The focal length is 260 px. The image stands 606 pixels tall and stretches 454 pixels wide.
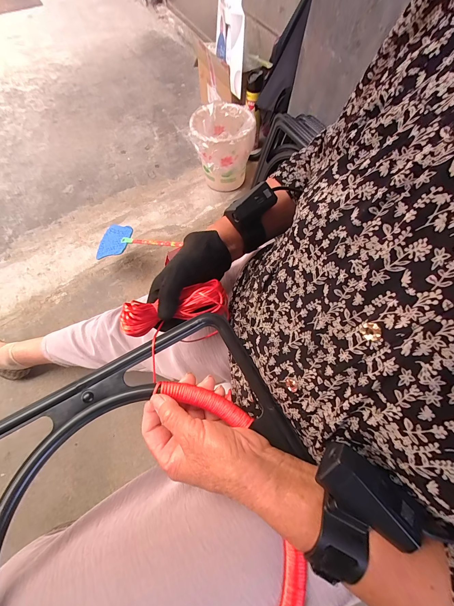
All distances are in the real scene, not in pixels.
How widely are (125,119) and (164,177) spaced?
16.37 inches

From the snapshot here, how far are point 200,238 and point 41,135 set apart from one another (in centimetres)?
143.4

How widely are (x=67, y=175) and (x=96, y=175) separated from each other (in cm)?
12.6

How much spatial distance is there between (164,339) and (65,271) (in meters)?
0.859

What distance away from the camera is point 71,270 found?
95.7 cm

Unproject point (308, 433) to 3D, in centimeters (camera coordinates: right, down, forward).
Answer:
(7.5, 12.0, 24.0)

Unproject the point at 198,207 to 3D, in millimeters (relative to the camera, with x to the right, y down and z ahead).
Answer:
(-112, -382, 1042)

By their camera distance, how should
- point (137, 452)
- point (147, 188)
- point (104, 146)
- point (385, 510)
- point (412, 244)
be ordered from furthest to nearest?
1. point (104, 146)
2. point (147, 188)
3. point (137, 452)
4. point (385, 510)
5. point (412, 244)

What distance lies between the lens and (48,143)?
1230 mm

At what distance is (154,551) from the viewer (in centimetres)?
23.1

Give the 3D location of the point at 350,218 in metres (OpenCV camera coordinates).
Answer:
(0.087, -0.060, 0.184)

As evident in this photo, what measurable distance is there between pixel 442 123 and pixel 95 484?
92.9 centimetres

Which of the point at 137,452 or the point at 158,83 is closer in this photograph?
the point at 137,452

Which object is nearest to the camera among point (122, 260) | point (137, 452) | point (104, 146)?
point (137, 452)

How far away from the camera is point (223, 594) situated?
0.218 meters

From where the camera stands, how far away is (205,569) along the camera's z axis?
224 millimetres

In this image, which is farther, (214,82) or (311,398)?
(214,82)

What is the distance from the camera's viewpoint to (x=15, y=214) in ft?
3.522

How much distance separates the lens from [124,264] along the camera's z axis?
94.8 centimetres

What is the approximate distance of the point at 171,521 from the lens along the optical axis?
0.248 m

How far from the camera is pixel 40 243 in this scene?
1016mm

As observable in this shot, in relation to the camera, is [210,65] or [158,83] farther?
[158,83]

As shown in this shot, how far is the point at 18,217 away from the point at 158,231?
1.952 ft
